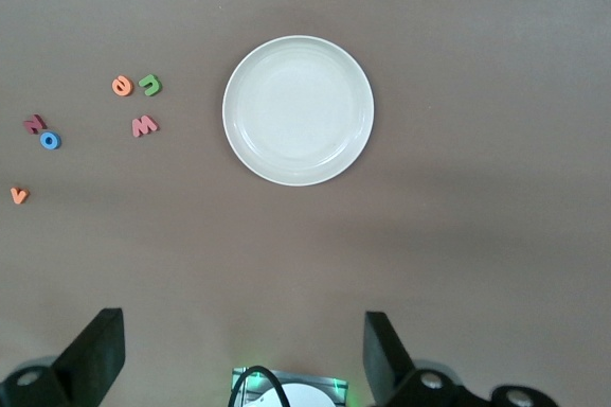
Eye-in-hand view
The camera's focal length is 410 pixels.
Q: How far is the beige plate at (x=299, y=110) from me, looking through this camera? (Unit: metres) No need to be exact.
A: 0.56 metres.
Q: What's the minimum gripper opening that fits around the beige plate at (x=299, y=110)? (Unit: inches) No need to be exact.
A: 8 inches.
